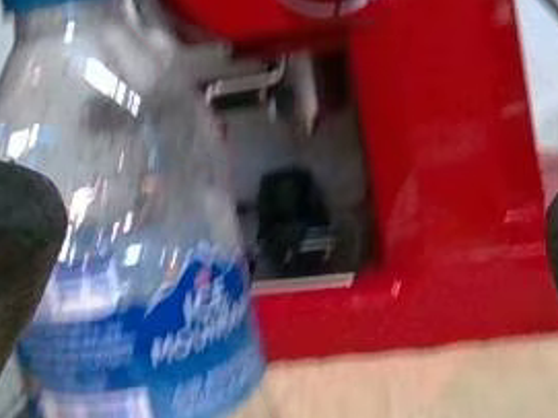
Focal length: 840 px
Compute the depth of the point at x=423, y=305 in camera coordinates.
466 millimeters.
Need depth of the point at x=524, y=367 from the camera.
433 millimeters.
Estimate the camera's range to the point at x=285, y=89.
524 millimeters.
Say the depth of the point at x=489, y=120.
452 millimeters.
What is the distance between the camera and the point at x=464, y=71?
446 millimeters.
